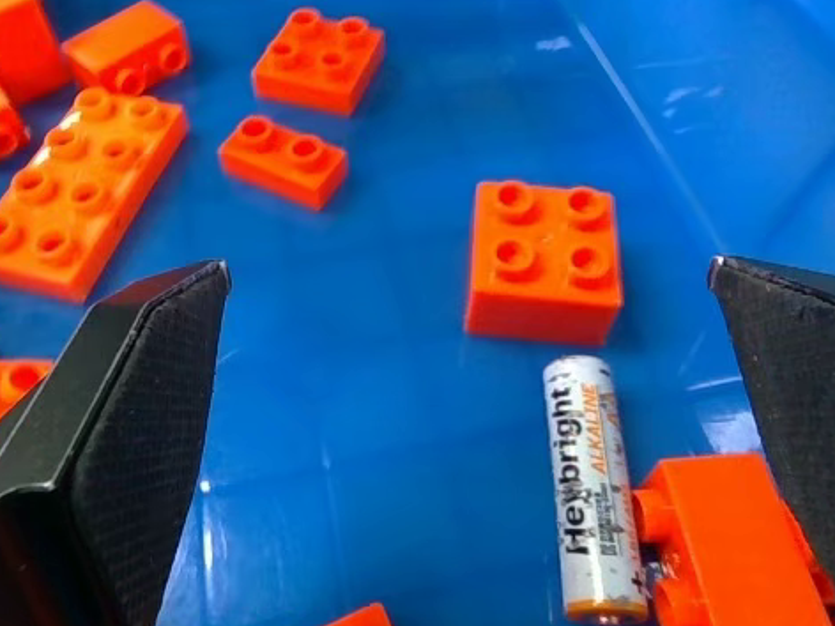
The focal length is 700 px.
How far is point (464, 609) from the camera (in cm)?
13.0
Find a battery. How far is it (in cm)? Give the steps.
Pixel: (600, 557)
Endpoints: (572, 356), (608, 622)
Size in the image = sqrt((608 - 572)^2 + (622 - 356)^2) = 268 px
Actual size: about 5.2 cm
Distance = focal length * actual size / size in the image = 700 * 5.2 / 268 = 13.6 cm
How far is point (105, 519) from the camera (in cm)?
6.3
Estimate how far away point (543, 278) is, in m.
0.16
